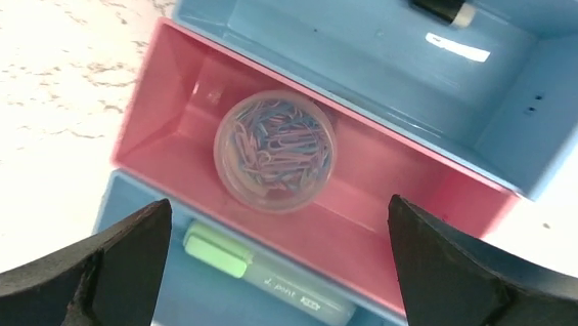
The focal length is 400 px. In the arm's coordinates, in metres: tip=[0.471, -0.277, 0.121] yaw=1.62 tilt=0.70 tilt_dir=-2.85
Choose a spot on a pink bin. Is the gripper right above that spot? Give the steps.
Pink bin: at (193, 79)
Spot straight below the gripper: (303, 170)
Error right in the picture: about -0.071 m
Error up in the picture: about 0.046 m
Picture right, in the arm's axes = (cos(yaw), sin(yaw)) = (cos(1.62), sin(1.62)) = (-0.049, 0.999)
Picture up, in the arm's axes = (-sin(yaw), cos(yaw)) = (-0.999, -0.049)
Move = error right * picture right + error up * picture up = -0.071 * (-0.049, 0.999) + 0.046 * (-0.999, -0.049) = (-0.042, -0.073) m
New position = tip + move = (0.471, -0.277) + (-0.042, -0.073) = (0.429, -0.350) m
Length of the move = sqrt((-0.042)^2 + (-0.073)^2) = 0.084 m
Lined up (within 0.02 m)? 0.084 >= 0.02, so no
